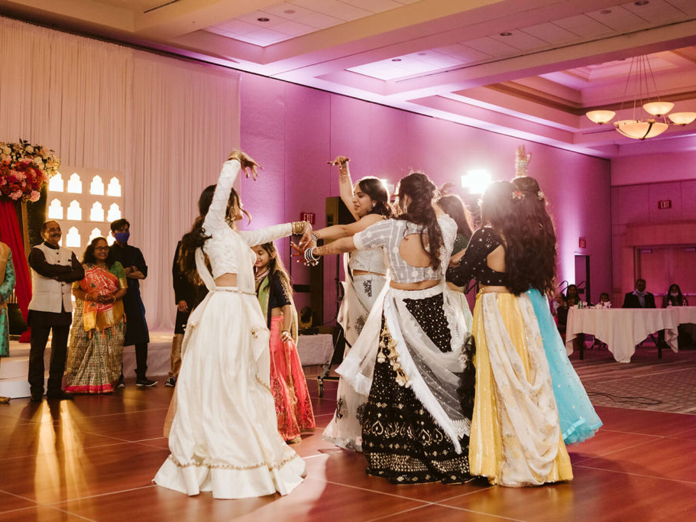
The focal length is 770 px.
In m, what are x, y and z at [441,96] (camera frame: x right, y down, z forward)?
(1.59, -2.80, 13.03)

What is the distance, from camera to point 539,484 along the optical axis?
12.1ft

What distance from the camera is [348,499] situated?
3485 mm

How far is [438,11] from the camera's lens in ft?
27.8

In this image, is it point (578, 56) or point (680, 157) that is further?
point (680, 157)

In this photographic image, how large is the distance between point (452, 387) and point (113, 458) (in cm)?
197

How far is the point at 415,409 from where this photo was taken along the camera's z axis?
3.84 metres

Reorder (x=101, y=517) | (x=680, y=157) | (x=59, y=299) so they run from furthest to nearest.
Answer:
1. (x=680, y=157)
2. (x=59, y=299)
3. (x=101, y=517)

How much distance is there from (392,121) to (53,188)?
236 inches

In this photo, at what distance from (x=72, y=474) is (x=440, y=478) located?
1.88m

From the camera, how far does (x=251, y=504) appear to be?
3411 millimetres

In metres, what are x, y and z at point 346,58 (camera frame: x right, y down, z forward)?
(-0.02, -2.67, 10.12)

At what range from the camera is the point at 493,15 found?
8384 millimetres

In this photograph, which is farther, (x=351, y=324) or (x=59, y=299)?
(x=59, y=299)

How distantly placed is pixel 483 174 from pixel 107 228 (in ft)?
15.0

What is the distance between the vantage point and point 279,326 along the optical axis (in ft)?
16.8

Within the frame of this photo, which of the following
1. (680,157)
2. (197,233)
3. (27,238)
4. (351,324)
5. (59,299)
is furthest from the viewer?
(680,157)

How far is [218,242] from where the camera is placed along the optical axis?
3761 millimetres

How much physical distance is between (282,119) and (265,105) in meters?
0.33

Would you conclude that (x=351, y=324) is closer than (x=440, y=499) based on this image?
No

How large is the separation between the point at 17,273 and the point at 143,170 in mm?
2144

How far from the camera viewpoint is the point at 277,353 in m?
5.05

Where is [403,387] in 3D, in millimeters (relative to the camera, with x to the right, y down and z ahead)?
(281, 639, 3864)
